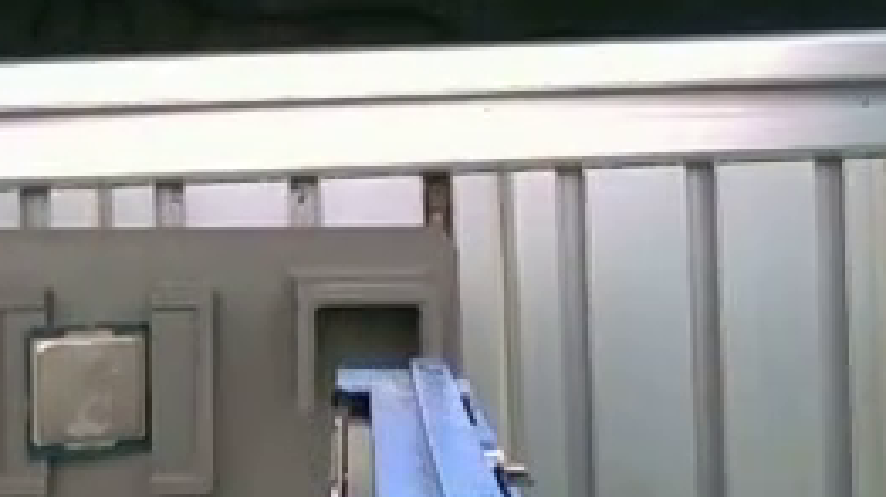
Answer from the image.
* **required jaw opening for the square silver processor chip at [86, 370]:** 3.2 cm
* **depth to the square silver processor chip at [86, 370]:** 37.2 cm
